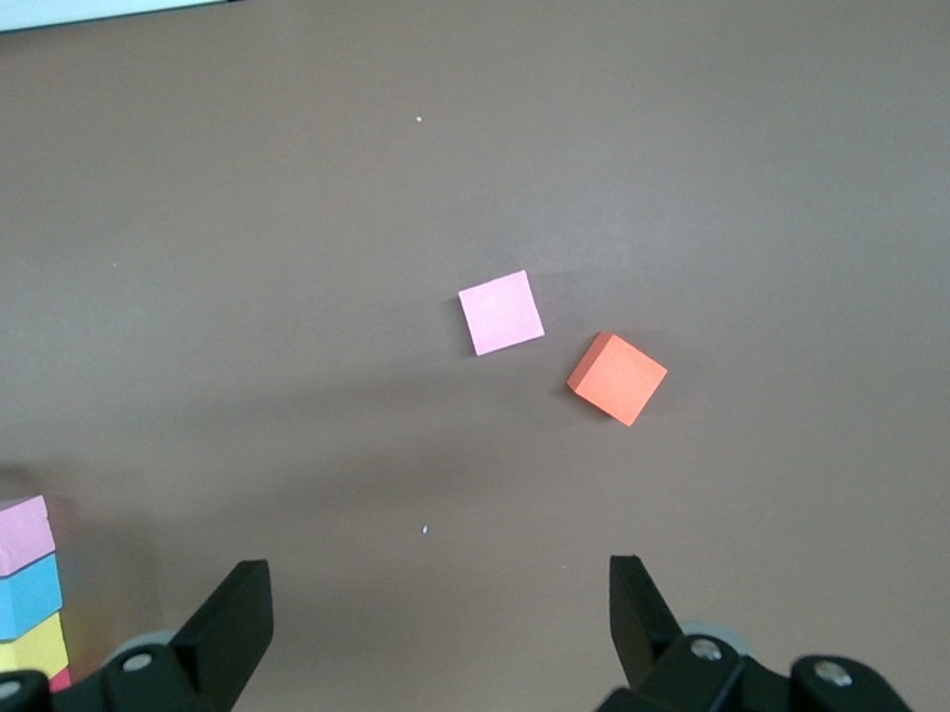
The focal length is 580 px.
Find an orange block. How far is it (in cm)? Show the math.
Position in the image: (615, 377)
Endpoints: (597, 406), (635, 349)
Size in the image = √((635 - 597)² + (406 - 349)²) = 69 px
Physical size ≈ 6.1 cm
Distance from the camera = focal length · physical size / size in the image = 580 · 6.1 / 69 = 51.3 cm
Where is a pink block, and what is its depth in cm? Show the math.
Position in the image: (24, 525)
Endpoints: (18, 501), (28, 564)
Size in the image = √((28 - 18)² + (564 - 501)²) = 64 px
Physical size ≈ 6.5 cm
Distance from the camera = focal length · physical size / size in the image = 580 · 6.5 / 64 = 58.9 cm
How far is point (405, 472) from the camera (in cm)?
58.6
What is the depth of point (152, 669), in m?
0.101
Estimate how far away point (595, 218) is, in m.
0.558
